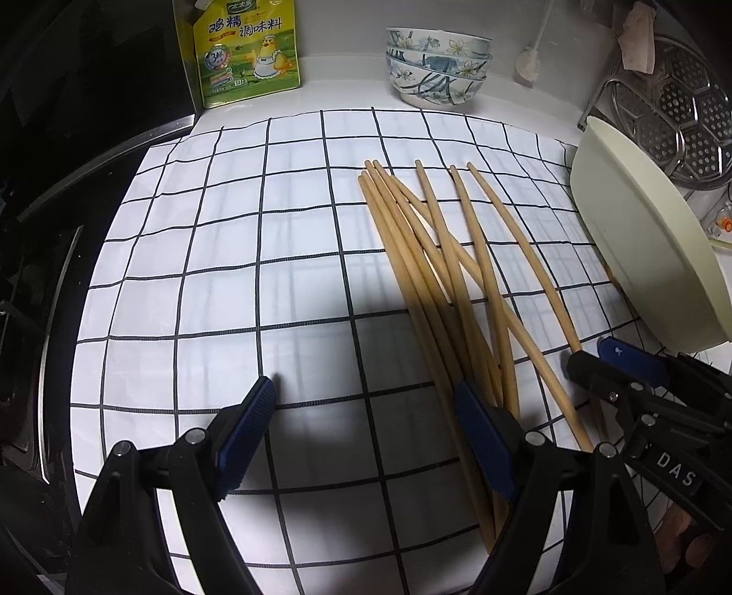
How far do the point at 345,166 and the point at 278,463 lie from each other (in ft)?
0.633

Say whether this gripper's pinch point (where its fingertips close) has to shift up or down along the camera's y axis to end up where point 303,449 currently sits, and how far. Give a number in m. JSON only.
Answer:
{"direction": "down", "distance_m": 0.028}

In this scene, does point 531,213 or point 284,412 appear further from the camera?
point 531,213

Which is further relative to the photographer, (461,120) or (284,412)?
(461,120)

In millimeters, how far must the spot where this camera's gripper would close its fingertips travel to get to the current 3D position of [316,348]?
27

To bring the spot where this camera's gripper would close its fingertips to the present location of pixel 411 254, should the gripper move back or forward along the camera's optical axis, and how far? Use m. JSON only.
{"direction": "forward", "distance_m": 0.026}

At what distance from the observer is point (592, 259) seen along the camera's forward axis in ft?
0.591

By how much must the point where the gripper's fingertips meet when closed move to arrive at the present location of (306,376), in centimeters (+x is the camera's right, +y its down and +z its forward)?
(-2.7, -0.2, -0.6)

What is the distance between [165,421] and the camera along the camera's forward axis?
0.341 feet

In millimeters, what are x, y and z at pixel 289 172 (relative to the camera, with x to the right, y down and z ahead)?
(-55, -98, 182)

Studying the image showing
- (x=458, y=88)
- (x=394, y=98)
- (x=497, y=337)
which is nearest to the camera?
(x=497, y=337)

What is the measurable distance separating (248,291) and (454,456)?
133 mm

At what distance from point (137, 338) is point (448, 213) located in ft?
0.687

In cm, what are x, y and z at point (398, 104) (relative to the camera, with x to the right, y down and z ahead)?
(3.8, -23.5, 26.2)

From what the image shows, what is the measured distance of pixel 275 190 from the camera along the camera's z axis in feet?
0.570

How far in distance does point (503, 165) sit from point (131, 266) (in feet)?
1.027

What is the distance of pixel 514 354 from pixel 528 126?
359 mm

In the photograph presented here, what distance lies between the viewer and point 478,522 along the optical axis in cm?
9.7

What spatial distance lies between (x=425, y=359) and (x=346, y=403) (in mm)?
43

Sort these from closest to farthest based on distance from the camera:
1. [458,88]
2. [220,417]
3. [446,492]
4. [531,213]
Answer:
[220,417]
[446,492]
[531,213]
[458,88]

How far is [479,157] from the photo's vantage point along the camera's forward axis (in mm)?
215

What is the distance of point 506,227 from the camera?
17.9 cm

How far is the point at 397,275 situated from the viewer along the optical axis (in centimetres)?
15.1

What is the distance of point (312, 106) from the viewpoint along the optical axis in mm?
246

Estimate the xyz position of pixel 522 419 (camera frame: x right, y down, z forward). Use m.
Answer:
(0.082, 0.059, 0.121)

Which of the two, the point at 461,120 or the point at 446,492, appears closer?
the point at 446,492

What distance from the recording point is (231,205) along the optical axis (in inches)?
6.52
